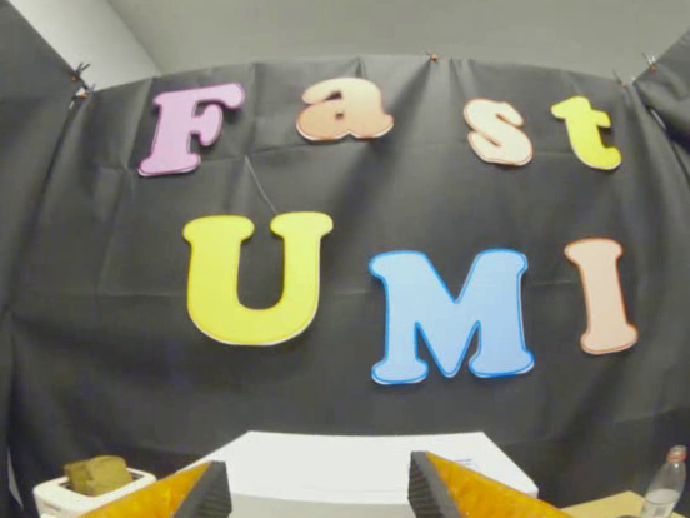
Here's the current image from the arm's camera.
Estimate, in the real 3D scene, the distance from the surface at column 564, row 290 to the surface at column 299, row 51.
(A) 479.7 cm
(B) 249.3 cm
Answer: (B)
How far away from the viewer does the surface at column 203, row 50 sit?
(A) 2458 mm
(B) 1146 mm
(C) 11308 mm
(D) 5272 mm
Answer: (A)
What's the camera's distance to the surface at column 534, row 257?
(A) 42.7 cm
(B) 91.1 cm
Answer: (B)
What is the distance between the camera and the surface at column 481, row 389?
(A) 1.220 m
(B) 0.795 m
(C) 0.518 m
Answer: (B)
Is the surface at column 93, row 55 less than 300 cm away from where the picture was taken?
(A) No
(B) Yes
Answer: (B)
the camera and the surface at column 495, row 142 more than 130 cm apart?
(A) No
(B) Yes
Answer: (A)
